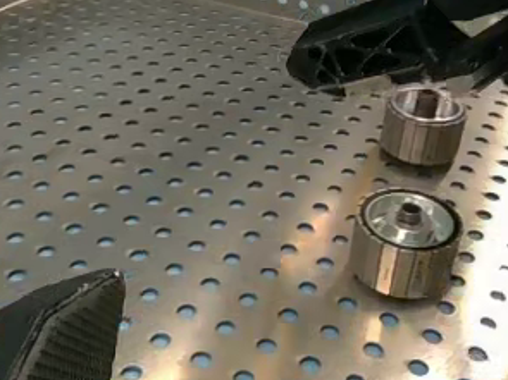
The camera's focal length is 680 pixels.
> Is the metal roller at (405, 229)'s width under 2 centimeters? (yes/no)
No.
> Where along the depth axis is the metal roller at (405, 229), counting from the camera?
25.7 centimeters.
